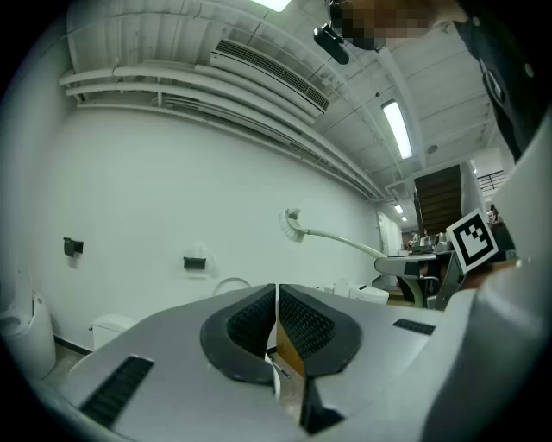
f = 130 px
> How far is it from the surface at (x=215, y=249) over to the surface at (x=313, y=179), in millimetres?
From the surface at (x=215, y=249) to the surface at (x=313, y=179) it is 1704 mm.
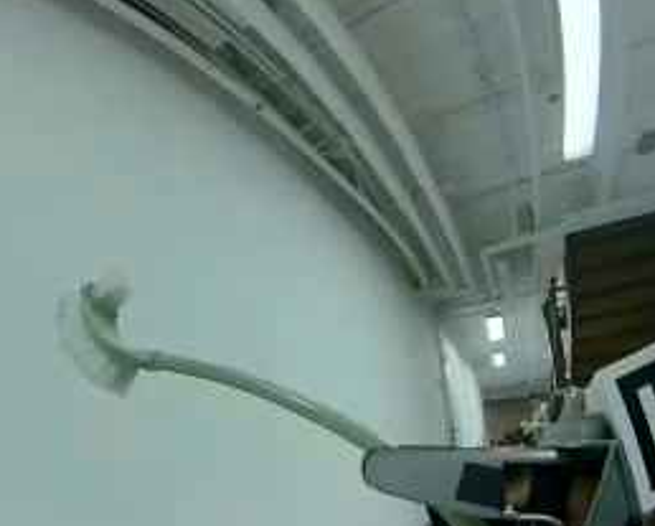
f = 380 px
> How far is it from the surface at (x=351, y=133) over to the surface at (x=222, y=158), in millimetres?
From the surface at (x=351, y=133) to the surface at (x=222, y=158) it is 641 mm.
